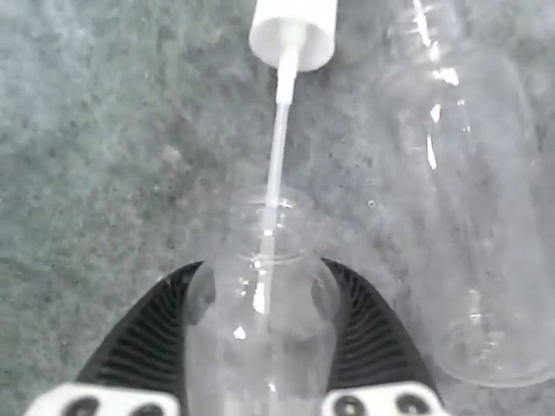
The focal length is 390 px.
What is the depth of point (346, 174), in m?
0.137
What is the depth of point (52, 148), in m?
0.132
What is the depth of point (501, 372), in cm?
14.8
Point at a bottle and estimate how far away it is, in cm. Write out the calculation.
Pixel: (460, 156)
Opposite edges: (395, 198), (533, 186)
Apparent span = sqrt((533 - 395)^2 + (198 - 186)^2) = 139 px
Real span: about 4.8 cm
Distance = focal length * real span / apparent span = 390 * 4.8 / 139 = 13.5 cm
